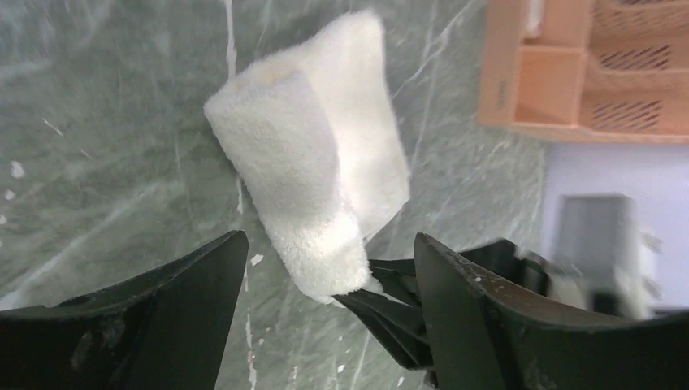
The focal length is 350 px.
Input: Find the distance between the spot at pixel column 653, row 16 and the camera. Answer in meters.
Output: approx. 0.454 meters
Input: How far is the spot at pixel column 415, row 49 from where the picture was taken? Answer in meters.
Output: approx. 0.319 meters
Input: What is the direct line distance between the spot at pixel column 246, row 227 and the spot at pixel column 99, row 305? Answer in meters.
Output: approx. 0.154 meters
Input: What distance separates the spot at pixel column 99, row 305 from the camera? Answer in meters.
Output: approx. 0.071 meters
